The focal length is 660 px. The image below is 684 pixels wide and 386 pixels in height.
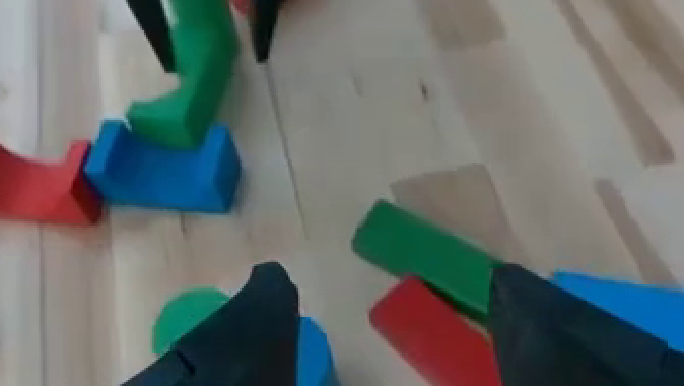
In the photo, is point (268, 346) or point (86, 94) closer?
point (268, 346)

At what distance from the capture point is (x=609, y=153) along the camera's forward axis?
1.023 ft

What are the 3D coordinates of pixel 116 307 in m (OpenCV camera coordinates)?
(-0.098, 0.050, 0.285)

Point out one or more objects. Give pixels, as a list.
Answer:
- blue cylinder (311, 382)

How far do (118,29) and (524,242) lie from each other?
0.256 meters

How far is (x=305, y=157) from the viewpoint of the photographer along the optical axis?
32.1 cm

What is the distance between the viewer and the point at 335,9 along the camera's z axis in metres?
0.375

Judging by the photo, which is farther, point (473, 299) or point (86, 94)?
point (86, 94)

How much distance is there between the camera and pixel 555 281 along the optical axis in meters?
0.266

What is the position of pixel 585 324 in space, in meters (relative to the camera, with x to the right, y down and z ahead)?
(0.030, 0.016, 0.082)

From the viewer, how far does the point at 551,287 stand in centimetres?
9.5

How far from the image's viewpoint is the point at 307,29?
36.9 centimetres

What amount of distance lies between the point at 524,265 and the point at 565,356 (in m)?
0.212

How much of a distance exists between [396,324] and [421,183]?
0.076 meters

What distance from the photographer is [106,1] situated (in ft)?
1.285

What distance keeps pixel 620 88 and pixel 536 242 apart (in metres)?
0.103

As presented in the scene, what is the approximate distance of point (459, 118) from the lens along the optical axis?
12.93 inches

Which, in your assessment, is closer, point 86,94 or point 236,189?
point 236,189
